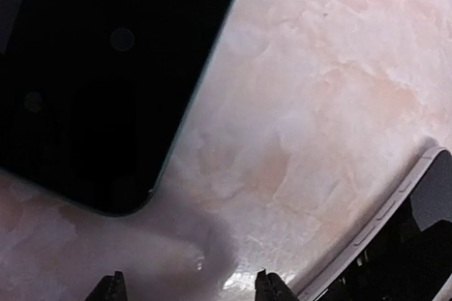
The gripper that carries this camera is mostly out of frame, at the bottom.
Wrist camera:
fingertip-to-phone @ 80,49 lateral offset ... left by 3.0 cm
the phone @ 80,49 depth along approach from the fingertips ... 2.6 cm
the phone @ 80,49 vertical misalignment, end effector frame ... up by 6.5 cm
